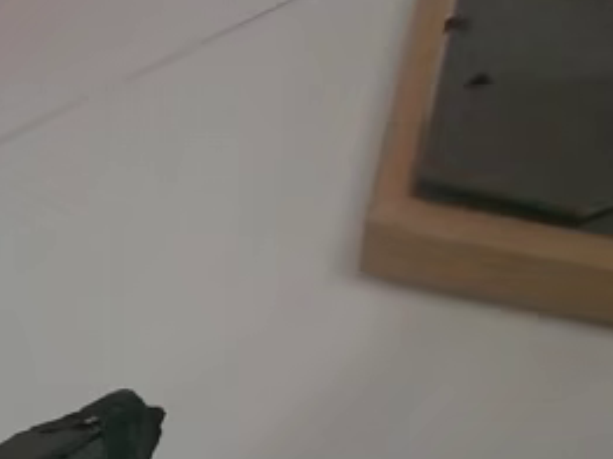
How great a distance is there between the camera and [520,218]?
0.686 ft

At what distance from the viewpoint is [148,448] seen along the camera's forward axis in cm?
10.4

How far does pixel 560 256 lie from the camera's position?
20.1cm

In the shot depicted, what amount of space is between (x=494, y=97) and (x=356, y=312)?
63mm

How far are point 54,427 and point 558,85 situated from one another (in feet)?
0.579

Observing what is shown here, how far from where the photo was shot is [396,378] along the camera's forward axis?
0.679ft

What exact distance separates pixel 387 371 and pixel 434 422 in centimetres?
1.7

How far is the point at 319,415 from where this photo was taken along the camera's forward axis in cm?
20.0

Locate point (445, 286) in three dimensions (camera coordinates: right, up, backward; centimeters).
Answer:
(3.3, -1.4, -21.8)

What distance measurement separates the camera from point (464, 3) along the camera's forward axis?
0.252 metres

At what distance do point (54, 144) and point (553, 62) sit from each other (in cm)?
13.1

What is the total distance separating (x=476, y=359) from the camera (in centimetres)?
21.0

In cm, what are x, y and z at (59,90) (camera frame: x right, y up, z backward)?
(-6.7, 3.7, -26.5)

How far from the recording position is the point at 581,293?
0.681 ft

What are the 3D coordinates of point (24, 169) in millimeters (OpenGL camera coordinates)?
(-72, 15, -247)

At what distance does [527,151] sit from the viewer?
21.9cm
